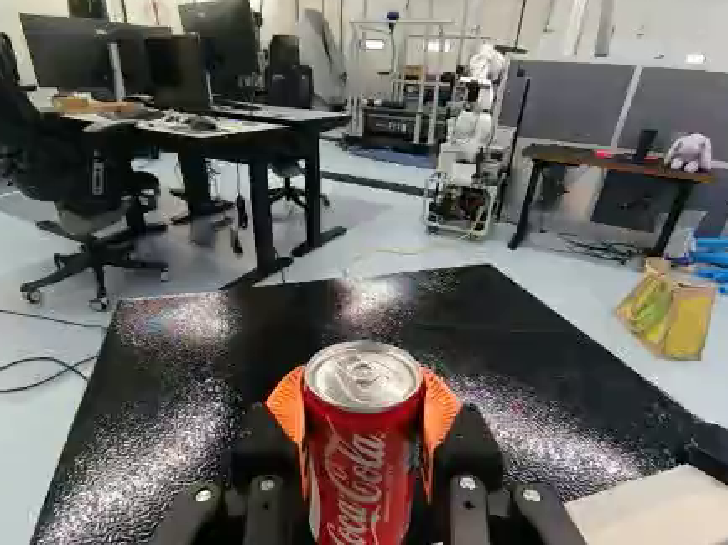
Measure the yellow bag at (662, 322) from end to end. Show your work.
Actual size ≈ 34.1 cm
Endpoints: (650, 347), (686, 279)
Apparent size = √((686 - 650)² + (347 - 279)²) = 77 px
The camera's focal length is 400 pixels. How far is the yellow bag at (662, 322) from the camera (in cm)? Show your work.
Distance from the camera = focal length × actual size / apparent size = 400 × 34.1 / 77 = 177.1 cm
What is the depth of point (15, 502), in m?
1.051
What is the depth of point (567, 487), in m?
0.262
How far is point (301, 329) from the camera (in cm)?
41.0
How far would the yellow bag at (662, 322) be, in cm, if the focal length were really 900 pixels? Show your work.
Distance from the camera = focal length × actual size / apparent size = 900 × 34.1 / 77 = 398.6 cm
